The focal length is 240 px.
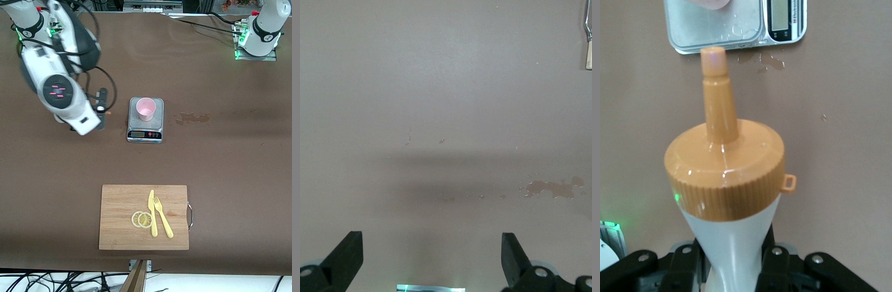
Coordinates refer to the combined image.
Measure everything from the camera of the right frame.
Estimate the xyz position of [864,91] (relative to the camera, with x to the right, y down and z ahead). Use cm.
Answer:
(16.3, -7.5, 31.4)

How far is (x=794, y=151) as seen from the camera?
369 millimetres

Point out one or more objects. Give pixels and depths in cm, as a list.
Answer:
- scale (734, 27): 31.8 cm
- sauce (724, 170): 9.0 cm

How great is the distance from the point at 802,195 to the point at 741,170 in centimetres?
31.3

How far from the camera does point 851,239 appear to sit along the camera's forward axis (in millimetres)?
371

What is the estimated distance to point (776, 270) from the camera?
9.9 cm

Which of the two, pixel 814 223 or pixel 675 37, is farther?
pixel 814 223

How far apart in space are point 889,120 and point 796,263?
0.279 m

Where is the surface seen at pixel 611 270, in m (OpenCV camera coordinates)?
(-0.059, 0.054, 0.103)

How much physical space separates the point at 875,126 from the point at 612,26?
468mm

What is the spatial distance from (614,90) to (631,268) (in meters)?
0.440

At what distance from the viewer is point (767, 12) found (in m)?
0.313

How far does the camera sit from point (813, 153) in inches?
14.15

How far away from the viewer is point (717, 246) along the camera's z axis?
111 millimetres

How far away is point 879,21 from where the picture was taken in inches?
11.39

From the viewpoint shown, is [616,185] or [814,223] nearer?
[814,223]

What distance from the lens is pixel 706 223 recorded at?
9.8 centimetres

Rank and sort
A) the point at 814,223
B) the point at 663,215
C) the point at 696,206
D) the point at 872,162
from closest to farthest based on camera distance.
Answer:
the point at 696,206
the point at 872,162
the point at 814,223
the point at 663,215
